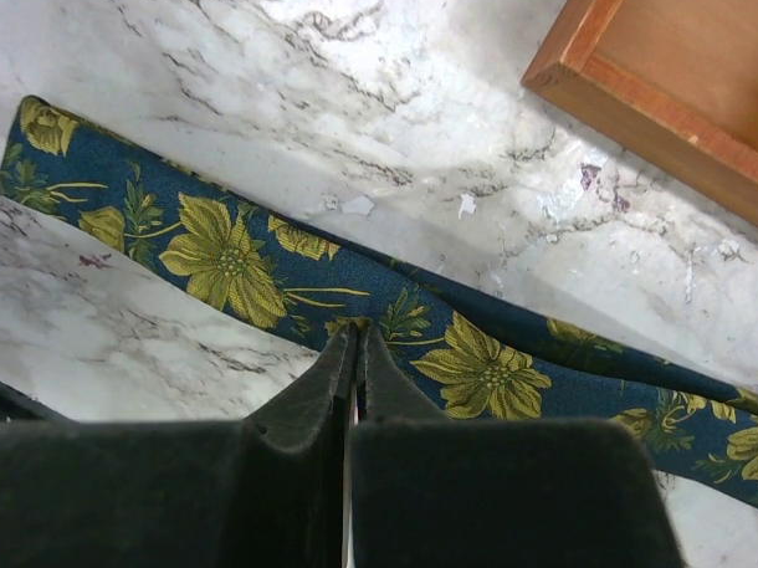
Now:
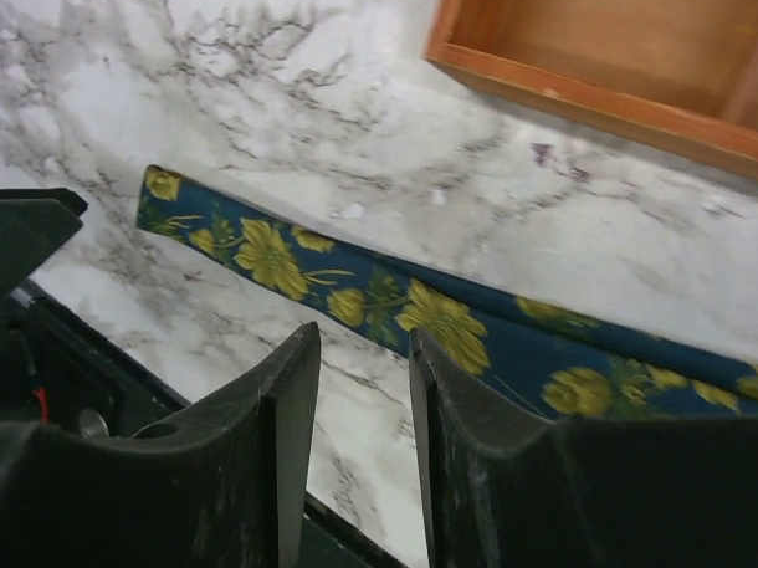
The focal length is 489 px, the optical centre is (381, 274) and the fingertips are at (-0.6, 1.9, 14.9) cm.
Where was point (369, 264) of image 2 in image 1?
[397, 284]
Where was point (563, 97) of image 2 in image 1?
[704, 146]
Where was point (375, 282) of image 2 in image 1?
[398, 311]
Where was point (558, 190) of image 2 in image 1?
[598, 216]
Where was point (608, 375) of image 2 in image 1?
[654, 411]
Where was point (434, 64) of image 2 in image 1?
[557, 68]
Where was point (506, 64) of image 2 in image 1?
[656, 96]
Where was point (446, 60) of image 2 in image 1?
[587, 72]
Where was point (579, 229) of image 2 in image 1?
[609, 256]
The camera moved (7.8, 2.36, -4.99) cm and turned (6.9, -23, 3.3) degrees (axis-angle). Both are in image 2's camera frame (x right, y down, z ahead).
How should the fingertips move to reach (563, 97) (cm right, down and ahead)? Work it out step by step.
Same point in image 1: (704, 146)
Lens distortion: small
Corrected for the turn = (704, 146) rotated by (-6.9, 23, -3.3) degrees = (1082, 128)
Disparity in x = 1082 - 563 = 519 px
Pixels from centre = 1082 - 381 = 701 px
Depth = (focal length · move right - pixels from centre · move ahead) / disparity = (489 · 7.8 - 701 · (-4.99)) / 519 = (3814.2 - (-3497.99)) / 519 = 7312.19 / 519 = 14.1 cm
Right of the camera = (x - centre x) · depth / focal length = (563 - 381) · 14.1 / 489 = 5.2 cm
Down from the camera = (y - centre y) · depth / focal length = (97 - 274) · 14.1 / 489 = -5.1 cm
Offset = (right, down, depth) - fingertips = (5.2, -5.1, 14.1) - (-0.6, 1.9, 14.9) = (5.8, -7.0, -0.8) cm
Would closing now pinch that exact spot? no
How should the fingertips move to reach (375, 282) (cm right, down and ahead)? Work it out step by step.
Same point in image 1: (398, 311)
Lens distortion: small
Corrected for the turn = (398, 311) rotated by (-6.9, 23, -3.3) degrees = (616, 372)
Disparity in x = 616 - 375 = 241 px
Pixels from centre = 616 - 381 = 235 px
Depth = (focal length · move right - pixels from centre · move ahead) / disparity = (489 · 7.8 - 235 · (-4.99)) / 241 = (3814.2 - (-1172.65)) / 241 = 4986.85 / 241 = 20.7 cm
Right of the camera = (x - centre x) · depth / focal length = (375 - 381) · 20.7 / 489 = -0.3 cm
Down from the camera = (y - centre y) · depth / focal length = (282 - 274) · 20.7 / 489 = 0.3 cm
Offset = (right, down, depth) - fingertips = (-0.3, 0.3, 20.7) - (-0.6, 1.9, 14.9) = (0.3, -1.6, 5.8) cm
Would closing now pinch that exact spot? no
